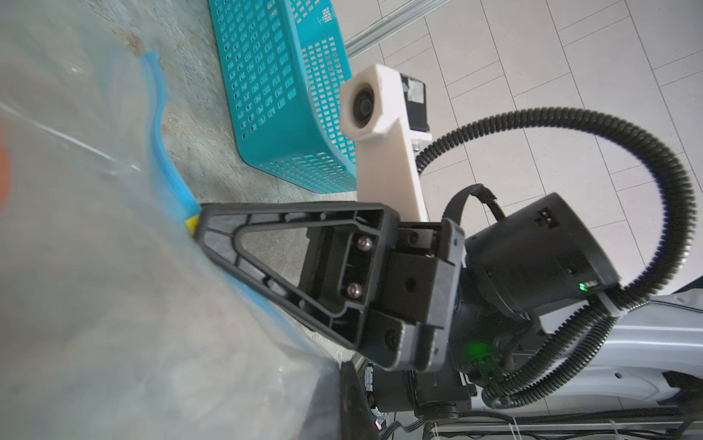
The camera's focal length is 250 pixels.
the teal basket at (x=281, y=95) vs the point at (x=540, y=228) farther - the teal basket at (x=281, y=95)
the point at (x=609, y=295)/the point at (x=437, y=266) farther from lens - the point at (x=609, y=295)
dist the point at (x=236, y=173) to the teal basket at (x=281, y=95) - 83 mm
